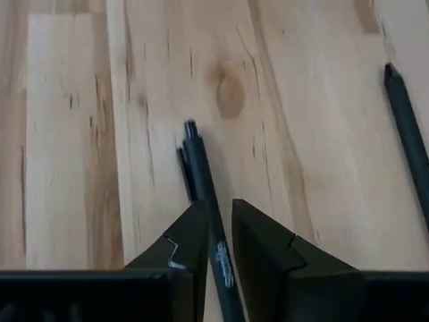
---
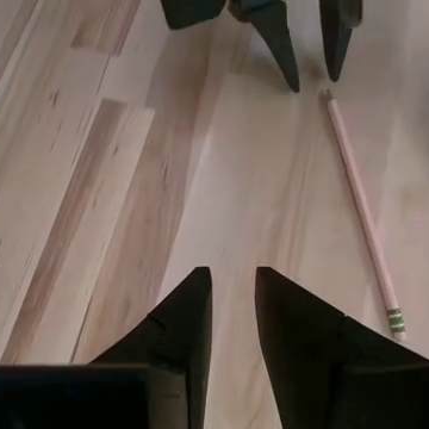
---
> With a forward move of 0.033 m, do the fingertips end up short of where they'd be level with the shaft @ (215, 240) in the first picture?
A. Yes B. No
B
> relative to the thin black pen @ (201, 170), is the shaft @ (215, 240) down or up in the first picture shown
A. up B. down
B
